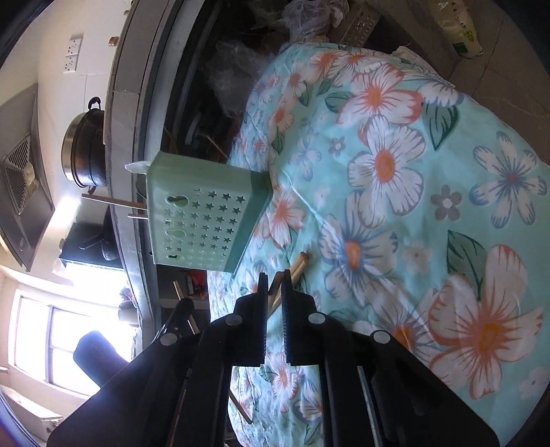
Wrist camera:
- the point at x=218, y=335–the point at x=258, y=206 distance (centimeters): 18.8
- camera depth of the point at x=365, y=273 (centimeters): 11.7
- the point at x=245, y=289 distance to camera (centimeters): 26.3
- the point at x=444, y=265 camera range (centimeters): 7.6
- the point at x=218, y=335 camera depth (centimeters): 6.8
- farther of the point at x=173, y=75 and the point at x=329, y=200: point at x=173, y=75
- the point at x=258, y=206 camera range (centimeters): 24.4
